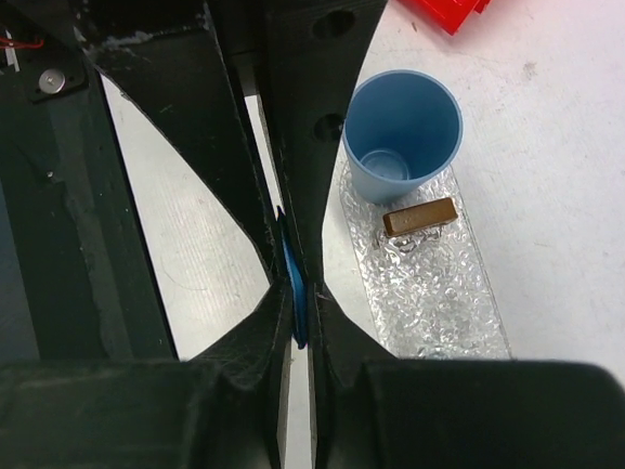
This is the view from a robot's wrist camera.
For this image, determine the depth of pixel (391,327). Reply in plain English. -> Pixel (391,327) sits about 41.3 centimeters away.
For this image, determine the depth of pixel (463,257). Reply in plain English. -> Pixel (463,257) sits about 41.8 centimeters away.
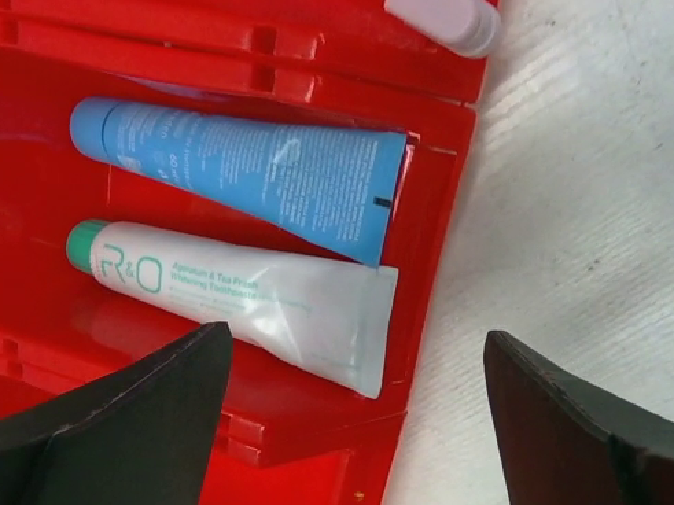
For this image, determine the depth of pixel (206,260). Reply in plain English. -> Pixel (206,260) sits about 21.5 centimeters away.
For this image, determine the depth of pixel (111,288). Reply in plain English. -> Pixel (111,288) sits about 24.4 centimeters away.
